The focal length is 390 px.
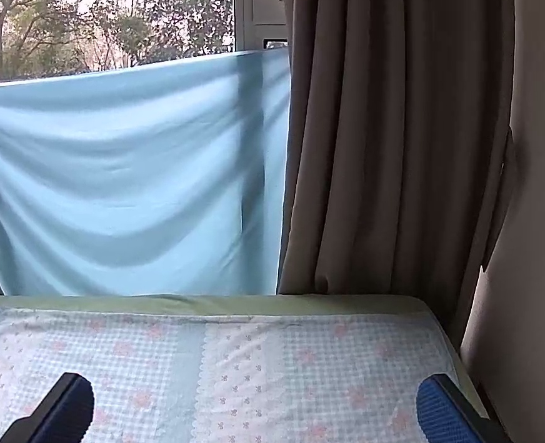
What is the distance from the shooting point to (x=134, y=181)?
1.095m

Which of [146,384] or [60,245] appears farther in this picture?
[60,245]

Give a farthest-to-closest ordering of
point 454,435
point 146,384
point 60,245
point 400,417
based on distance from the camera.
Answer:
1. point 60,245
2. point 146,384
3. point 400,417
4. point 454,435

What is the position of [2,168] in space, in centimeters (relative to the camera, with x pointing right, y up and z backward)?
(-88.2, 20.5, -103.7)

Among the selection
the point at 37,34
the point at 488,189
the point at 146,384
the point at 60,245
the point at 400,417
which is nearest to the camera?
the point at 400,417

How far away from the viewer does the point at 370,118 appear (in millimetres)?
850

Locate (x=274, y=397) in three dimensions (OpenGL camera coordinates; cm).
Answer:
(0.6, -34.3, -70.0)

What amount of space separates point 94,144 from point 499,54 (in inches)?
43.42

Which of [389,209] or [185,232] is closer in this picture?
[389,209]

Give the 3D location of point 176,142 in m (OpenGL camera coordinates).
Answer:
(-0.269, 0.228, -1.058)

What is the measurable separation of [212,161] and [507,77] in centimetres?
81.2

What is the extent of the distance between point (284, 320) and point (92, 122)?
30.69 inches

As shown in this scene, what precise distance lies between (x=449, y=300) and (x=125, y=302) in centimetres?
89.5

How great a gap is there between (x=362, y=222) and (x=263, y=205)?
317 millimetres

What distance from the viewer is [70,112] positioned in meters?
0.998

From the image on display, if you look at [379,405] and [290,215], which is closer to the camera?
[379,405]

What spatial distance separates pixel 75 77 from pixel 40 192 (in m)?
0.394

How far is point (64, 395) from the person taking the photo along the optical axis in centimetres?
8.7

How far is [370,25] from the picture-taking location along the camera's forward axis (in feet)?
2.436

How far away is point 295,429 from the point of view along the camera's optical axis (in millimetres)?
627

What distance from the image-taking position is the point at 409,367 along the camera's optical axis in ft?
2.480

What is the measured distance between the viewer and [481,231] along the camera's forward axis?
2.859ft

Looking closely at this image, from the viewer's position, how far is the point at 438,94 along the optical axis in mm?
827
